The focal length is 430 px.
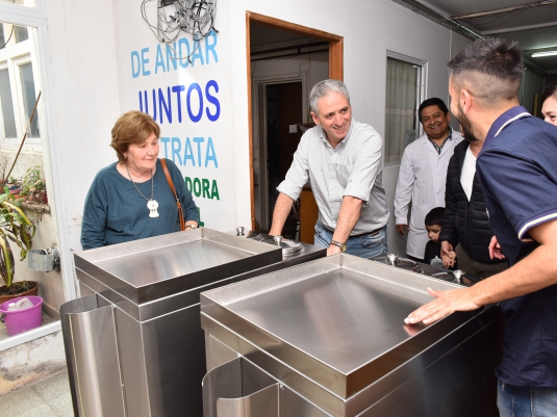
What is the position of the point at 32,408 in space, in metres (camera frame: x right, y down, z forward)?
(-1.34, 1.09, 2.39)

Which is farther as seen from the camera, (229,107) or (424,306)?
(229,107)

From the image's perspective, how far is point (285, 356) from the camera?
34.3 inches

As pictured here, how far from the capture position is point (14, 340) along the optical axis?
2584 millimetres

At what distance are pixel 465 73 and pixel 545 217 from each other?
44 cm

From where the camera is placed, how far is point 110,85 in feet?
9.84

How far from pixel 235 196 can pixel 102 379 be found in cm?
134

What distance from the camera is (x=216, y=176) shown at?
262cm

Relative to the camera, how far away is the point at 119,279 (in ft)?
4.00

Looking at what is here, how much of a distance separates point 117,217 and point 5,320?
1.35 meters

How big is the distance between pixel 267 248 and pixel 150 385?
0.56 metres

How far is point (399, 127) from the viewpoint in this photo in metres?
4.24

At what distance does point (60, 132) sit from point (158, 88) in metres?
0.66

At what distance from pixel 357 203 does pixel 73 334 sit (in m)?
1.16

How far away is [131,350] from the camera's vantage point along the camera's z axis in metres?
1.25

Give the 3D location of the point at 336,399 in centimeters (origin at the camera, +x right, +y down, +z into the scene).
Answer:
(11, 35, 77)

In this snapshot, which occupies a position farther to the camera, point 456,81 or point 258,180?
point 258,180

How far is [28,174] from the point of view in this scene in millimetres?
2861

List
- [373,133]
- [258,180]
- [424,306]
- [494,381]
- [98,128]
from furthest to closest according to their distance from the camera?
[258,180] → [98,128] → [373,133] → [494,381] → [424,306]

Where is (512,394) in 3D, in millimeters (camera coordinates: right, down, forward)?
(578, 460, 1048)

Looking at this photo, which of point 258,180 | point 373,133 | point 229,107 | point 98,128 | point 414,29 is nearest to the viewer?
point 373,133

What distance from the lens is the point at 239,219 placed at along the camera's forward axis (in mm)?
2576
